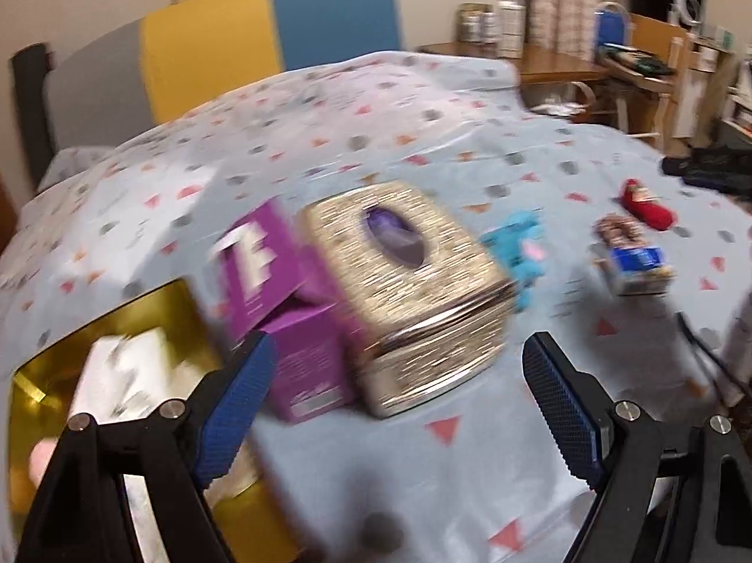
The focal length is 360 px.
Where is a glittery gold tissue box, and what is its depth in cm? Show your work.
Position in the image: (413, 288)
Edges: (349, 310), (497, 264)
Apparent size = √((497 − 349)² + (310 − 264)²) = 155 px
Physical size ≈ 10.7 cm
Depth = focal length × physical size / apparent size = 360 × 10.7 / 155 = 24.9 cm
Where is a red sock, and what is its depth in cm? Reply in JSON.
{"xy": [645, 206], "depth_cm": 42.9}
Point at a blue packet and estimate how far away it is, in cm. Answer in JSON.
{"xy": [635, 262], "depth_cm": 34.1}
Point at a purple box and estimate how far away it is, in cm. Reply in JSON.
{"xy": [278, 294], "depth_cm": 18.6}
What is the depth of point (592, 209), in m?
0.464
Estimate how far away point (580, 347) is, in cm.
29.6
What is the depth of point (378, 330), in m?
0.212
